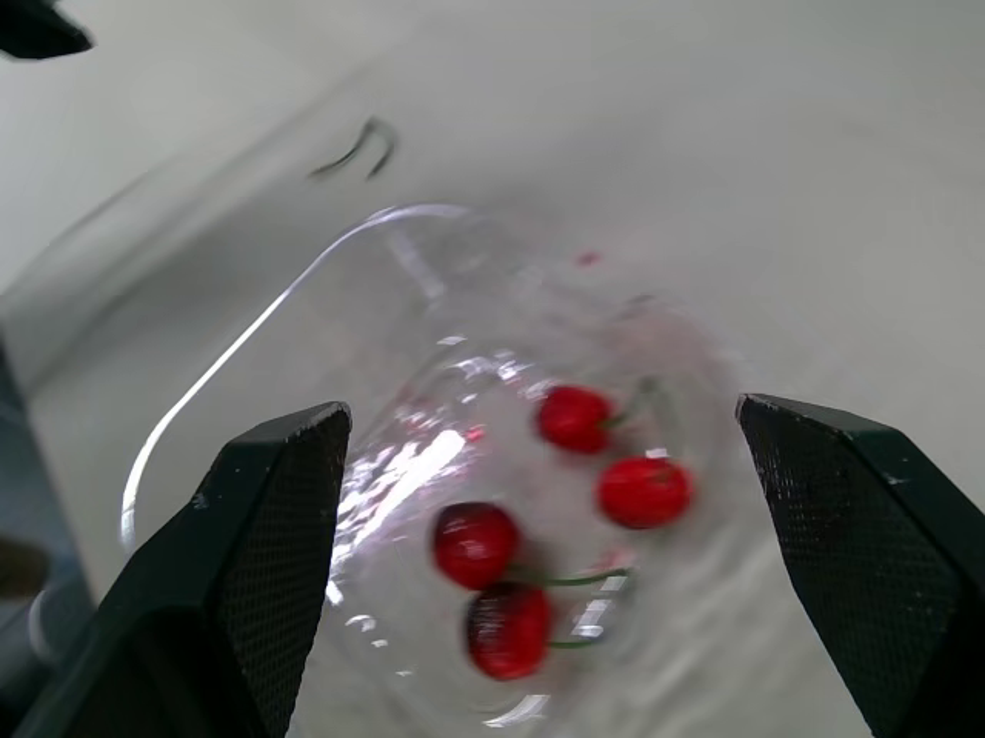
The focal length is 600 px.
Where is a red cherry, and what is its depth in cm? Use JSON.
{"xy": [477, 538], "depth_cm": 20.4}
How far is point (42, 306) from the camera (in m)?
0.359
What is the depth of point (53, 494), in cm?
28.5
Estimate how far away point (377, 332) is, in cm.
28.3
